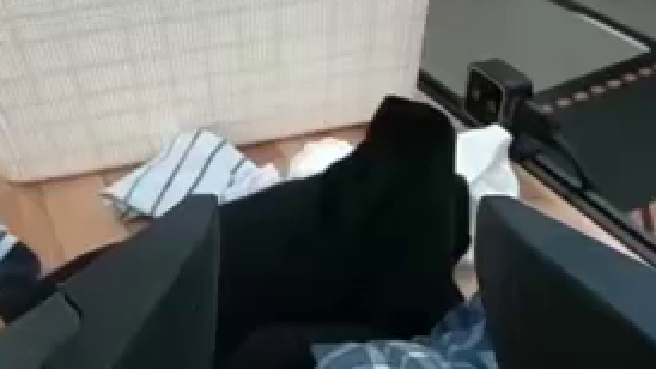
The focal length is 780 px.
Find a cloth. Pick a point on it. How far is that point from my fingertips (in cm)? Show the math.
Where the fingertips would meet: at (354, 233), depth: about 11.0 cm
Cloth: at (197, 166), depth: about 54.5 cm
Ahead = object depth - fingertip depth = 54.5 - 11.0 = 43.5 cm
Right of the fingertips: about -7.0 cm
Down from the fingertips: about 2.9 cm
Total distance = sqrt(ahead^2 + right^2 + down^2) = sqrt(43.5^2 + (-7.0)^2 + 2.9^2) = 44.2 cm
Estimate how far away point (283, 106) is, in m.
0.60
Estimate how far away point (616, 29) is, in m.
2.40
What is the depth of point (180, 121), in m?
0.58
